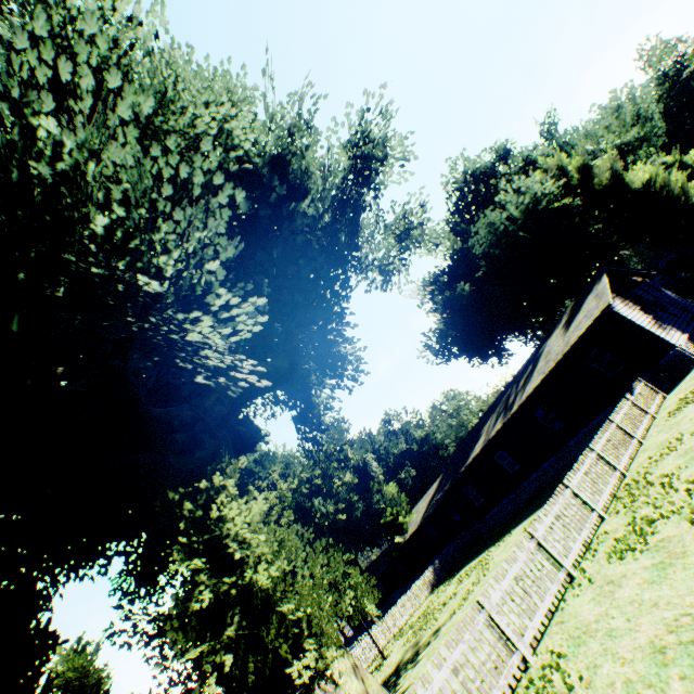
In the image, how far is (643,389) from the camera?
52.6 ft

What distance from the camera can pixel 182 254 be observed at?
32.7ft

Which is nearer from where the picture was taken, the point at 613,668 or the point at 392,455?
the point at 613,668

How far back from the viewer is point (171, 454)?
1475 centimetres

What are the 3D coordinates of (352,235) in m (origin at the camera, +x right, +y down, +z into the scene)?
(0.42, -7.84, 24.47)

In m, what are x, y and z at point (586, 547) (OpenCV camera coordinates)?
(6.19, 5.18, 8.98)

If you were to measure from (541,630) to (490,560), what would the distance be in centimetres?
1321

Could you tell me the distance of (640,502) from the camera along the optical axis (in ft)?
27.9

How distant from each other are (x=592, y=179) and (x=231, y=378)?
93.1 feet

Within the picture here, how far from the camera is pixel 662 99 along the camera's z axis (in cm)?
6147

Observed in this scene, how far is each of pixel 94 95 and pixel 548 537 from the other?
912 inches

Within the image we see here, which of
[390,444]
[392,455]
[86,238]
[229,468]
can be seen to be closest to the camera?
[229,468]

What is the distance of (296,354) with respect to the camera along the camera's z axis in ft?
71.3

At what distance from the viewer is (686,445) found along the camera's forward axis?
9.26 metres

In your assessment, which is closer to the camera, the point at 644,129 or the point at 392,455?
the point at 644,129

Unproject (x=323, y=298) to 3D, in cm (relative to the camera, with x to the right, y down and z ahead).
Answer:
(-138, -286, 2053)

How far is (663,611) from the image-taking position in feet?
16.2

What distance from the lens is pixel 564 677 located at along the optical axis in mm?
5520

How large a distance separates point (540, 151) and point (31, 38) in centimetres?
4245

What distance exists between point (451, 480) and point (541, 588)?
70.0 feet

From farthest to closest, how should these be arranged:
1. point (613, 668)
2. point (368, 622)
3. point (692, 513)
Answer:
point (368, 622)
point (692, 513)
point (613, 668)

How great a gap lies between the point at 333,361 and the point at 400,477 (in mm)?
30472

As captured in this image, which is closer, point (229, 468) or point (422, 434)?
point (229, 468)
